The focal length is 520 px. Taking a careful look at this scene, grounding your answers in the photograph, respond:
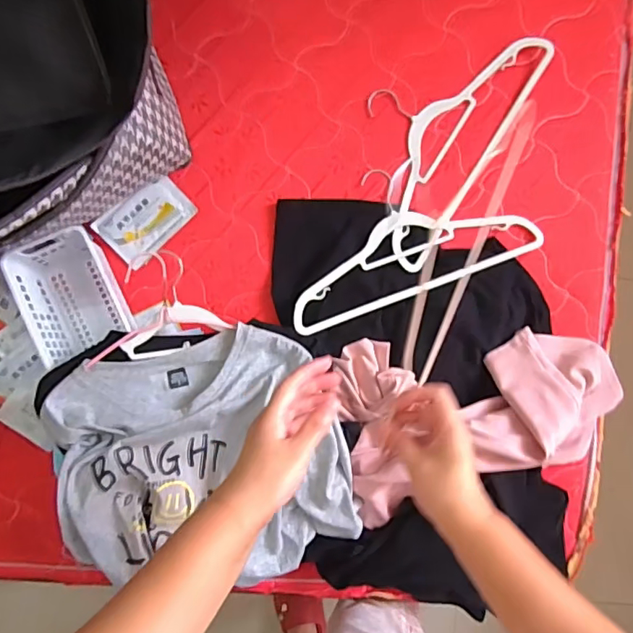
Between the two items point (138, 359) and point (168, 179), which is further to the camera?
point (168, 179)

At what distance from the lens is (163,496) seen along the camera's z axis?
721 millimetres

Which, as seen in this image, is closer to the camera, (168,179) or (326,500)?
(326,500)

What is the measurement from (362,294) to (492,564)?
1.594ft

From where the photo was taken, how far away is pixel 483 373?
765 mm

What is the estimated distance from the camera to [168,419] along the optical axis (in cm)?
74.7

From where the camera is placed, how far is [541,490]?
72.2cm

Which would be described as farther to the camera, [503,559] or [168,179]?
[168,179]

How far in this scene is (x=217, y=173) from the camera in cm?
84.5

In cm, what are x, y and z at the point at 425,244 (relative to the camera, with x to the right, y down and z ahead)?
(17.7, -11.0, 81.1)

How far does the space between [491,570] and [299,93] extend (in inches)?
28.81

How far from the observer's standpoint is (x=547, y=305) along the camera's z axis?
2.599 feet

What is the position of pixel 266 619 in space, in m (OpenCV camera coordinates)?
(-0.119, 0.769, 1.268)

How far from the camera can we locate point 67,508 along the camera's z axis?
715 millimetres

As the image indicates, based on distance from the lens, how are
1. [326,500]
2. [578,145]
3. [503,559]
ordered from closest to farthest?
[503,559], [326,500], [578,145]

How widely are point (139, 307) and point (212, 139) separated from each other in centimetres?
28.3

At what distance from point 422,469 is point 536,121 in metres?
0.628

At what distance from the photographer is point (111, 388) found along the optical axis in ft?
2.490

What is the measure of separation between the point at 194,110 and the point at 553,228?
58.4cm

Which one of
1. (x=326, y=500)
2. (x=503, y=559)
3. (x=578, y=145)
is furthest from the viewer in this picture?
(x=578, y=145)

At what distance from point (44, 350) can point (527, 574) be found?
70.0 centimetres

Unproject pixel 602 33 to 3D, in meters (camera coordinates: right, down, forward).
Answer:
(0.451, -0.437, 0.801)

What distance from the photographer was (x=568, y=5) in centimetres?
80.8
